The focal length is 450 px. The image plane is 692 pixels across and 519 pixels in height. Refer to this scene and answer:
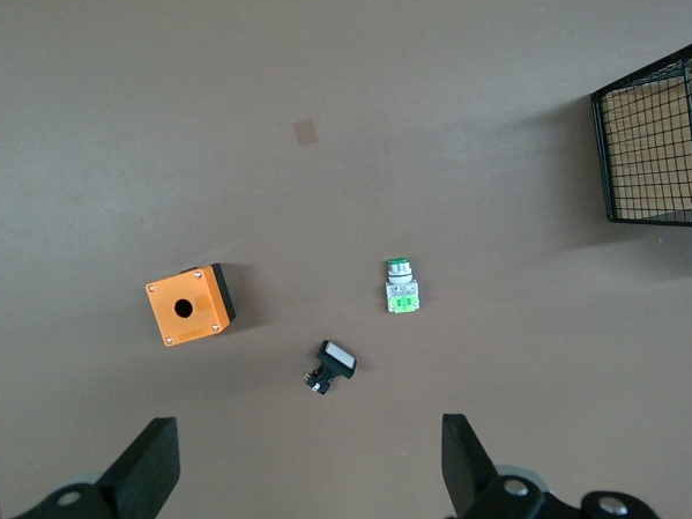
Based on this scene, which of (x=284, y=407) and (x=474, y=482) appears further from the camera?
(x=284, y=407)

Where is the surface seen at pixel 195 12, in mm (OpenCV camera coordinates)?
(-179, -295, 526)

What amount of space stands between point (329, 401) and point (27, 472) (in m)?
0.431

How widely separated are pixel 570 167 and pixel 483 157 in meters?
0.105

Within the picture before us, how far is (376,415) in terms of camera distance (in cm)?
58.6

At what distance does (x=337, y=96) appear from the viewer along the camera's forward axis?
53.6cm

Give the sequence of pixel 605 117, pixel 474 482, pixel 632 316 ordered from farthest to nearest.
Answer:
pixel 632 316
pixel 605 117
pixel 474 482

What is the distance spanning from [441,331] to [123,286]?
41.3cm

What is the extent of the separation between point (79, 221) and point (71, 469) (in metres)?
0.342

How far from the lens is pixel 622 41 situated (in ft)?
1.710

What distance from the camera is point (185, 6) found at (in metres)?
0.526

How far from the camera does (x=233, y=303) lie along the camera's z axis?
57.1 cm

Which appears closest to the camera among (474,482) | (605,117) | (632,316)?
(474,482)

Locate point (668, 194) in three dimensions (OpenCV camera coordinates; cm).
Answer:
(33.1, -6.7, 46.0)

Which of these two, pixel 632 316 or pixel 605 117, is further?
pixel 632 316

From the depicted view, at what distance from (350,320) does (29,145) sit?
460 millimetres

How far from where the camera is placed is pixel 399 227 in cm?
55.4

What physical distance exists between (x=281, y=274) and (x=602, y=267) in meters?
0.400

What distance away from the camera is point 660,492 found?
0.590 meters

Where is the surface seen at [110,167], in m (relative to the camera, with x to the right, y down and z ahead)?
(-0.295, -0.115, 0.552)

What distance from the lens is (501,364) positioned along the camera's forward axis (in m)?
0.574

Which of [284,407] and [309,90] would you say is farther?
[284,407]

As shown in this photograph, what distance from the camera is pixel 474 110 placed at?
535 millimetres
